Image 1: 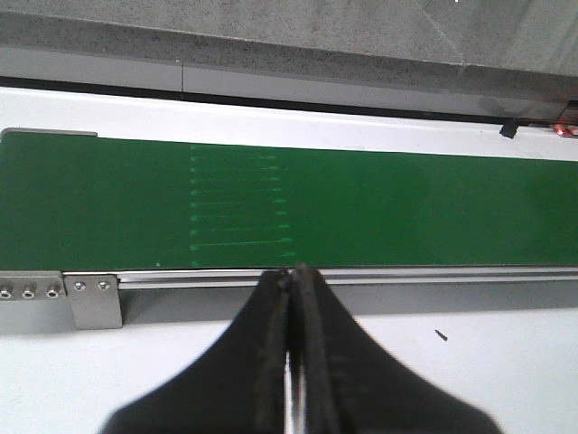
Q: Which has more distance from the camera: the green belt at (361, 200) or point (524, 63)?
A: Point (524, 63) is deeper.
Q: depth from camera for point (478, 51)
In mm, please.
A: Looks like 644 millimeters.
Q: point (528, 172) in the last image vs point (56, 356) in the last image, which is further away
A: I'd go with point (528, 172) in the last image.
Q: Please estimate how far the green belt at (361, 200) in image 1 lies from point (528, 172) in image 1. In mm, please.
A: About 215 millimeters.
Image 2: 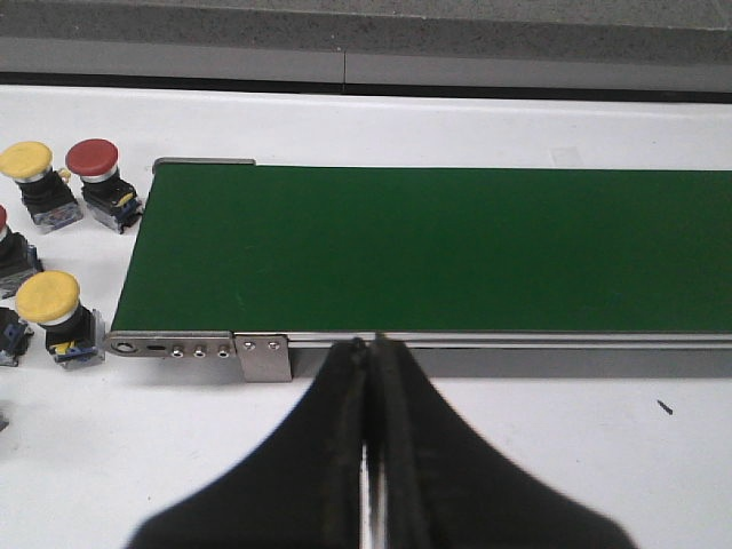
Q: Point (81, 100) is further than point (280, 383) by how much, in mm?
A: The gap is 170 millimeters.
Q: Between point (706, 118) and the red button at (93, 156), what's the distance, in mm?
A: My estimate is 608 millimeters.
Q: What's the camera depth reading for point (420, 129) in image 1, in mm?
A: Estimated at 650 millimeters.
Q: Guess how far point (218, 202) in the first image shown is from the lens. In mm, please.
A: Looks like 374 millimeters.
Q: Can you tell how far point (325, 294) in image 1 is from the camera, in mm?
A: Roughly 102 millimeters from the viewpoint.
